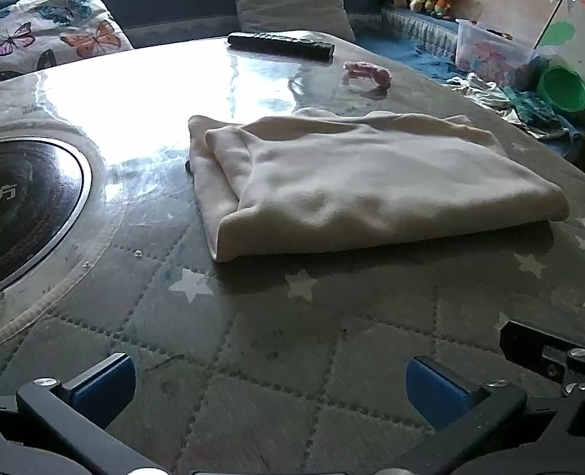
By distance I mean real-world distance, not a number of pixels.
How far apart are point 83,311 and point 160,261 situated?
0.054 m

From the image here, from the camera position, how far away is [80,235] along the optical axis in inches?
9.56

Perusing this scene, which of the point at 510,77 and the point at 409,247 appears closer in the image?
the point at 409,247

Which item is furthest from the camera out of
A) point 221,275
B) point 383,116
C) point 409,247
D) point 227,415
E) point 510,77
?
point 510,77

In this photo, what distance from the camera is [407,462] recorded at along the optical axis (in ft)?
0.207

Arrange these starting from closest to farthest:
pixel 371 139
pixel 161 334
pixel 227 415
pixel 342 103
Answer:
pixel 227 415
pixel 161 334
pixel 371 139
pixel 342 103

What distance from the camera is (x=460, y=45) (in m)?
1.728

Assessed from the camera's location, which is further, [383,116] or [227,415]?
[383,116]

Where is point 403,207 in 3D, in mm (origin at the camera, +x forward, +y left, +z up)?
(258, -69, 19)

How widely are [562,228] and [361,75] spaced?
0.336 m

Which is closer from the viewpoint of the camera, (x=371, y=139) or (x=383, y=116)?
(x=371, y=139)

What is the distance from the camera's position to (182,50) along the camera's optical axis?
57.7cm

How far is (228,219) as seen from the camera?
0.222 meters

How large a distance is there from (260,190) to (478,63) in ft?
5.978

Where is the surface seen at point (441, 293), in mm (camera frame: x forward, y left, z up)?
(234, -87, -32)

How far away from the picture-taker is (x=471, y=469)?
56 millimetres

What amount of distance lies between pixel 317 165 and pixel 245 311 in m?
0.125

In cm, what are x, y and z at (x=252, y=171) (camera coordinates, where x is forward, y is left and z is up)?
(27.2, 2.6, 4.3)

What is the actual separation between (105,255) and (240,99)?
26.2 cm

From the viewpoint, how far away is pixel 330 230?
238 millimetres

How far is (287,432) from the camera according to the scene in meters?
0.163

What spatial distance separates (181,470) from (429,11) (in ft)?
7.877

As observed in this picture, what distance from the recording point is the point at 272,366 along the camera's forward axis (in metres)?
0.187
